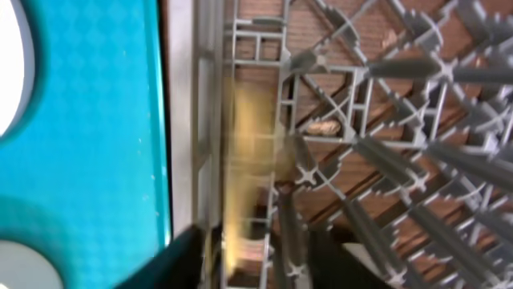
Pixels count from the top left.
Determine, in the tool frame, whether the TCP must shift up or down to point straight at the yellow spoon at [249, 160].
For pointing at the yellow spoon at [249, 160], the required vertical shift in the gripper's own frame is down.
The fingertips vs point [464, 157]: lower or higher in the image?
In the image, the fingertips appear lower than point [464, 157].
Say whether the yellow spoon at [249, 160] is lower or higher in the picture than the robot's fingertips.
The yellow spoon at [249, 160] is higher in the picture.
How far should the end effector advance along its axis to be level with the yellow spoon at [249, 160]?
0.110 m ahead.
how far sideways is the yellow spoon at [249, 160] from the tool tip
Roughly 0.004 m to the left for the yellow spoon at [249, 160].
